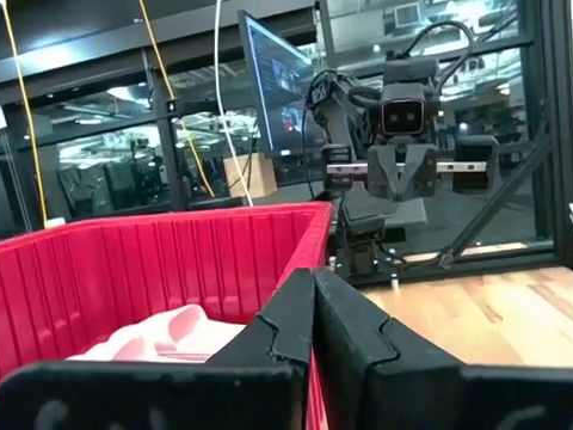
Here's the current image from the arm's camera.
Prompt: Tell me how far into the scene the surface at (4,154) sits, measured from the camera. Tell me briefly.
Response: In camera coordinates, the surface at (4,154) has a depth of 342.2 centimeters.

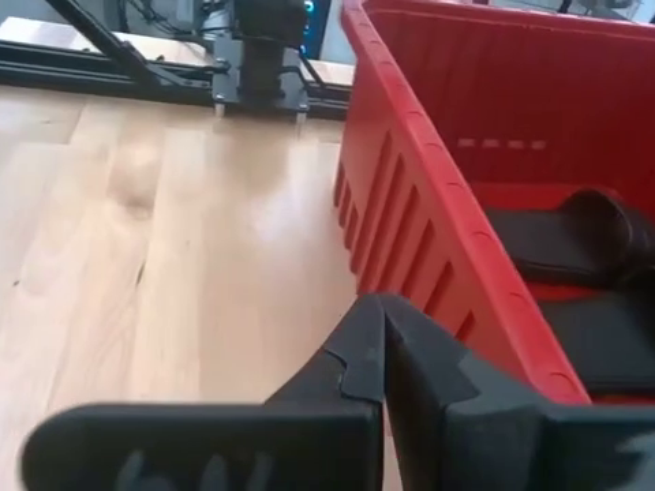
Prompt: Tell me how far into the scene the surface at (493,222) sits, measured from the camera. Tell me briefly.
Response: In camera coordinates, the surface at (493,222) has a depth of 46.1 centimeters.

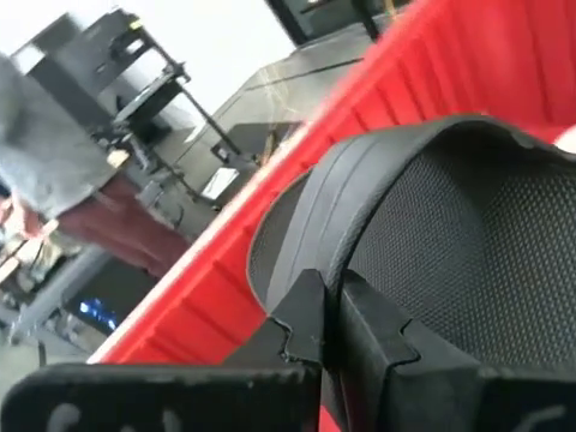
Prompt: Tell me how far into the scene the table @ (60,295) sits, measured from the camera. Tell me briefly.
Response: In camera coordinates, the table @ (60,295) has a depth of 231.0 centimeters.

